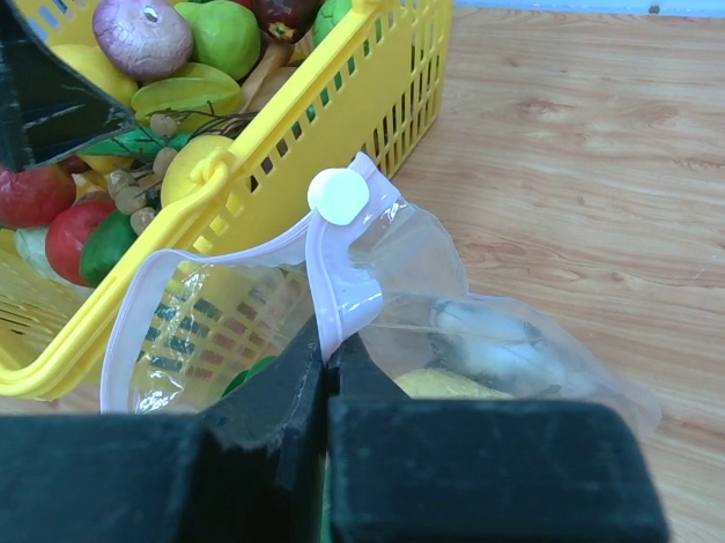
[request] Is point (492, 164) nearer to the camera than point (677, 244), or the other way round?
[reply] Point (677, 244)
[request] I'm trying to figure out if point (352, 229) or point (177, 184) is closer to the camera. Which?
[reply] Point (352, 229)
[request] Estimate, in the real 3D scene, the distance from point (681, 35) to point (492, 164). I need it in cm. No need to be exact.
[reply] 26 cm
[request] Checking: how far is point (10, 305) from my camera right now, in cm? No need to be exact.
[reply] 32 cm
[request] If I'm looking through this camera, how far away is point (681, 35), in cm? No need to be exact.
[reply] 54 cm
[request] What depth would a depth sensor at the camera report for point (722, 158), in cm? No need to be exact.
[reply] 47 cm
